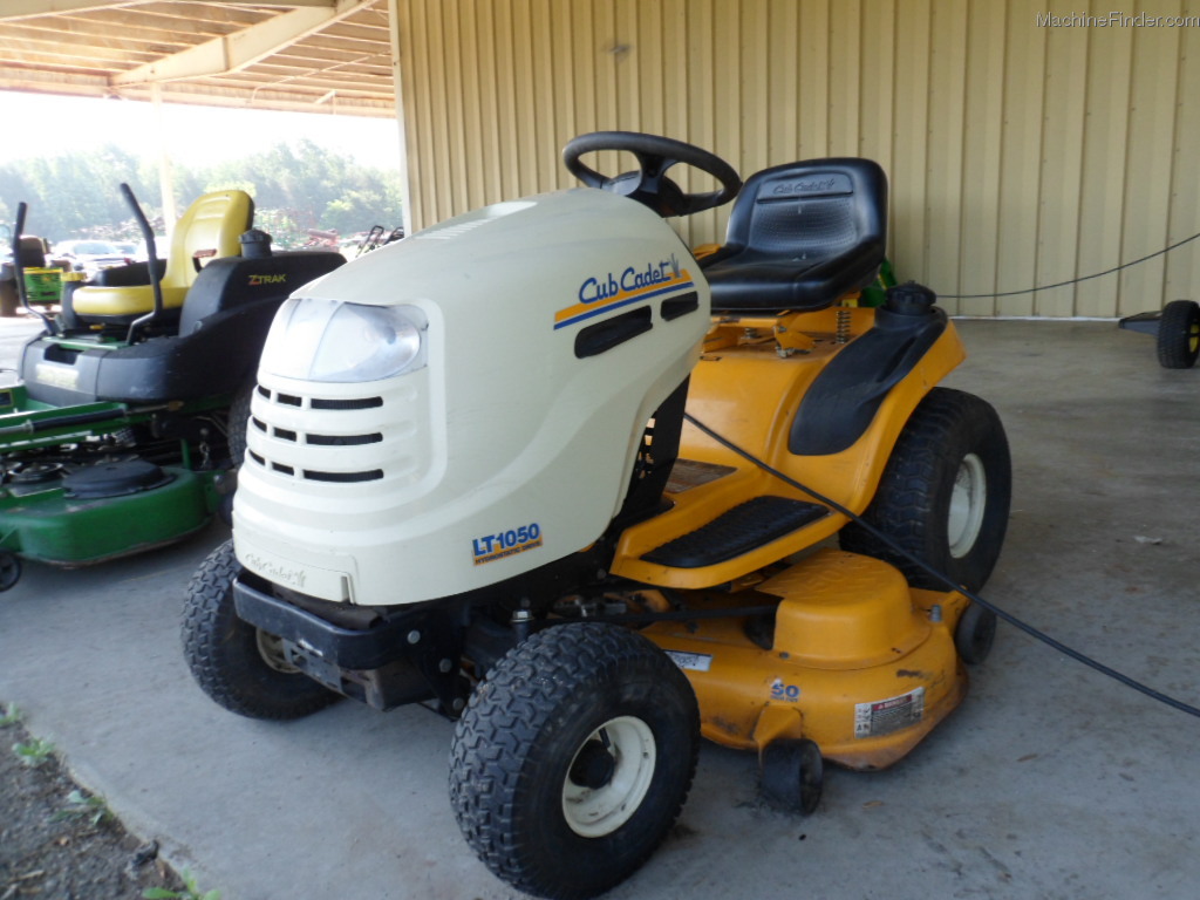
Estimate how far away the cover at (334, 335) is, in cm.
135.8
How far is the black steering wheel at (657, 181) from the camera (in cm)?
186.5
